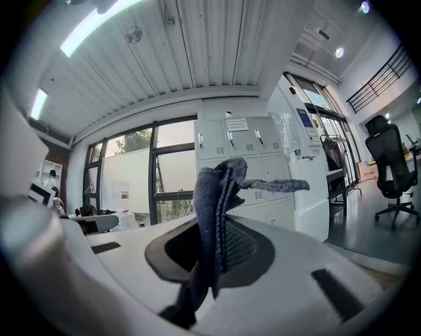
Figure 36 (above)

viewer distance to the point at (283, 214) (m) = 0.75
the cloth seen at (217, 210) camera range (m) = 0.09
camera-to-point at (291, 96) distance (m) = 1.60
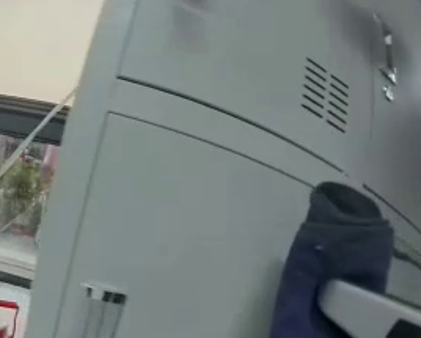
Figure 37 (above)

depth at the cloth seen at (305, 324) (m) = 0.15
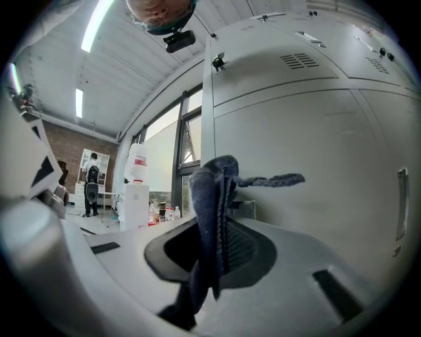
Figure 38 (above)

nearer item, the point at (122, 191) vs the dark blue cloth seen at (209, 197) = dark blue cloth seen at (209, 197)
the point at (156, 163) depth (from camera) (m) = 1.68
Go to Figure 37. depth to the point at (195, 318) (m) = 0.19
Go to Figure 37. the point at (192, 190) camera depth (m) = 0.19
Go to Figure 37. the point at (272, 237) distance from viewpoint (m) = 0.22
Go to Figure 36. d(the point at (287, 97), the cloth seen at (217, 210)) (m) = 2.70
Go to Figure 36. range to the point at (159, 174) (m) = 1.69
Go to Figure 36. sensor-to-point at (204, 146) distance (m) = 0.93
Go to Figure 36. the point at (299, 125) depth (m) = 1.45
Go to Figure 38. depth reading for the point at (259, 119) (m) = 0.13
